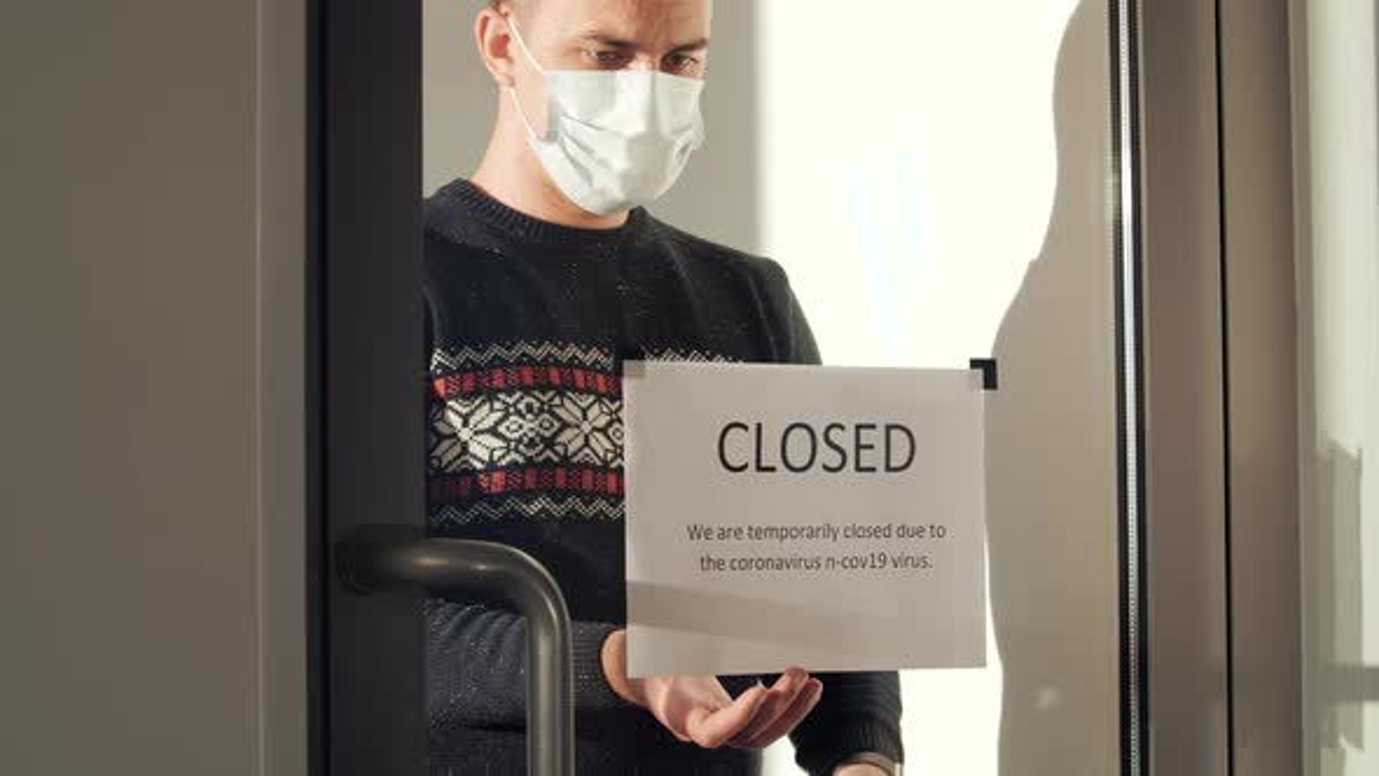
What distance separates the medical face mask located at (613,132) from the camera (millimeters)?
1348
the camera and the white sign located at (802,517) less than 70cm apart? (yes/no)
No.
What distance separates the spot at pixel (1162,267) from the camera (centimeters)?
148.6
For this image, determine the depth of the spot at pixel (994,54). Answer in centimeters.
146.7
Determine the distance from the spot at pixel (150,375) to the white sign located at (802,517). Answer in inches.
19.3
